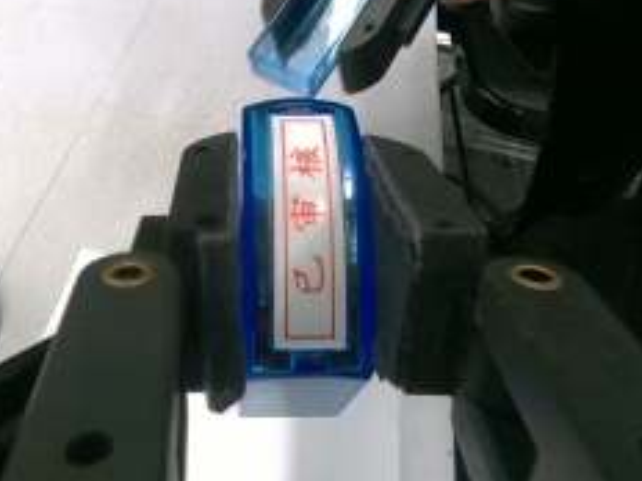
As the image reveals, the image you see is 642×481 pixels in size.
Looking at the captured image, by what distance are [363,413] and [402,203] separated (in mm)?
169

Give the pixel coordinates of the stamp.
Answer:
[303,250]

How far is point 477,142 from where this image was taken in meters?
1.310

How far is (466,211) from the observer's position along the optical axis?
0.092 metres

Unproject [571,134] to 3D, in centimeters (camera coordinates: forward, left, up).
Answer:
(41.8, -16.5, 7.1)

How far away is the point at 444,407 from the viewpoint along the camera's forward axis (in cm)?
25.5

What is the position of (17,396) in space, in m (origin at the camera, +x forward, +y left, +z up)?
(0.072, 0.038, -0.020)

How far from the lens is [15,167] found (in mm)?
283

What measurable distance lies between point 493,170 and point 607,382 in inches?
50.79

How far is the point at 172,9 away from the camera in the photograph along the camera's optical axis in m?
0.397

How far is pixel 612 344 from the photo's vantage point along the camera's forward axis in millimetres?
70

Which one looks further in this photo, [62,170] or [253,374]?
[62,170]

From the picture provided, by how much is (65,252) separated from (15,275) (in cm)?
2.3

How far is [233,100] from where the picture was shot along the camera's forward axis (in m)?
0.350

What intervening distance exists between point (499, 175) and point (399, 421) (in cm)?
111.9

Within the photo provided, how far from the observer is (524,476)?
75 mm

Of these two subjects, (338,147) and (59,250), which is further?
(59,250)

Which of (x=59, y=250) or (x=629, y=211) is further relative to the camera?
(x=629, y=211)
